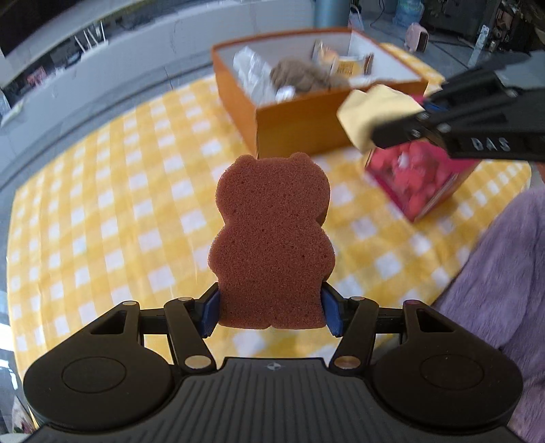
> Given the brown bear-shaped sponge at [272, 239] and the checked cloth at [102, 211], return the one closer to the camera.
That would be the brown bear-shaped sponge.
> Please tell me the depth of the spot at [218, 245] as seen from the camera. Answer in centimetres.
Somewhere near 11.5 cm.
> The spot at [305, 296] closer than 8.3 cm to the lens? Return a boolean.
False
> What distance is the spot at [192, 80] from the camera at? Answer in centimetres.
The camera is 114.4 cm from the spot at [192, 80].
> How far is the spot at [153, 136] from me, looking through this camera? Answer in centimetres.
I'd estimate 38.5 cm.
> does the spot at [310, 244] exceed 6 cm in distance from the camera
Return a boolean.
True
